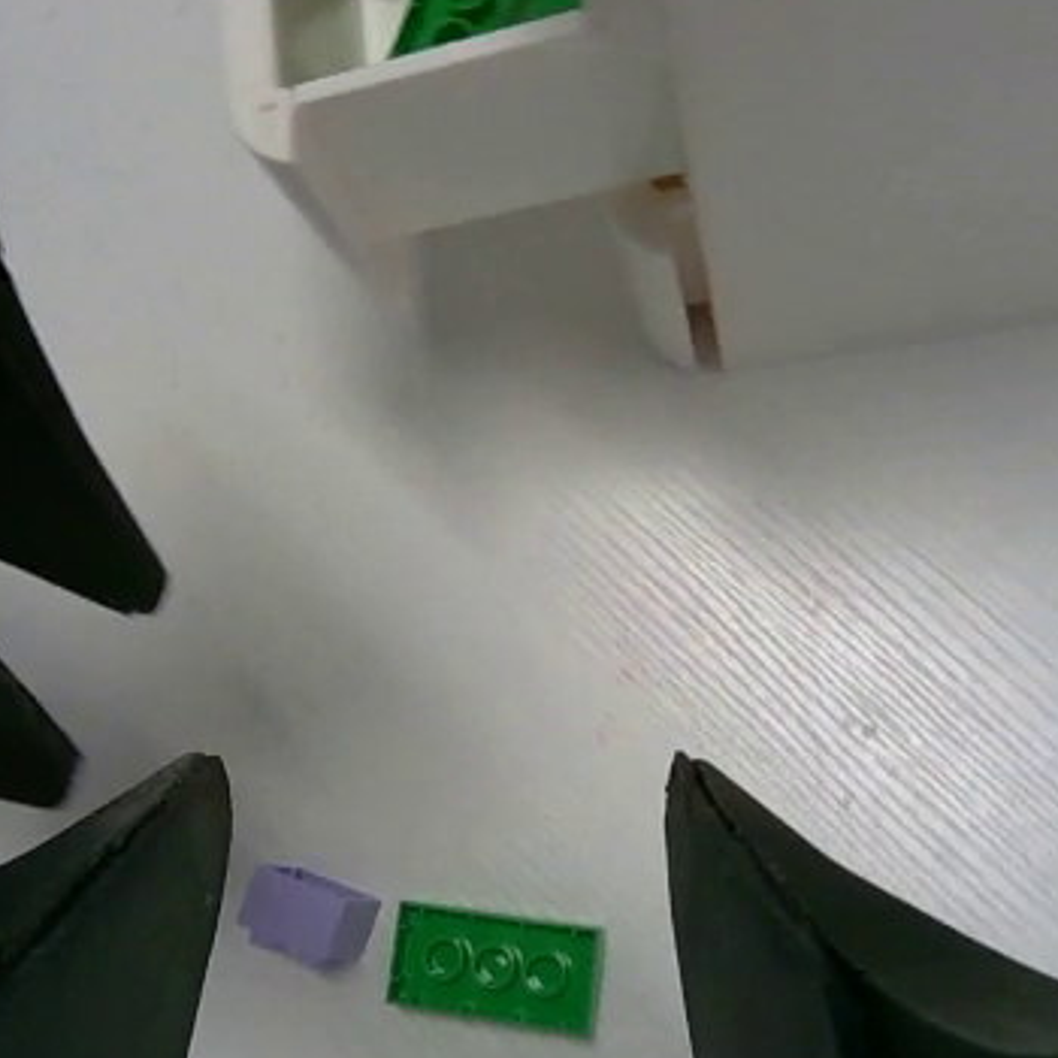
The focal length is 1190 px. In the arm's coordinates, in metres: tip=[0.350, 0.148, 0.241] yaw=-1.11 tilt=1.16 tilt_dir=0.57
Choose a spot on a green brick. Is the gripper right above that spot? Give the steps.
Green brick: pixel (497, 968)
Where the gripper would land: (652, 889)
Error right in the image ≈ -0.047 m
Error up in the image ≈ -0.023 m
Image right, in the arm's axes = (cos(yaw), sin(yaw)) = (cos(-1.11), sin(-1.11)) = (0.445, -0.896)
Image up, in the arm's axes = (-sin(yaw), cos(yaw)) = (0.896, 0.445)
Move = error right × image right + error up × image up = -0.047 × (0.445, -0.896) + (-0.023) × (0.896, 0.445) = (-0.042, 0.032) m
Target = tip + move = (0.350, 0.148) + (-0.042, 0.032) = (0.308, 0.180) m
Length of the move = √((-0.042)² + 0.032²) = 0.053 m
Lined up (within 0.02 m)? 0.053 ≥ 0.02, so no
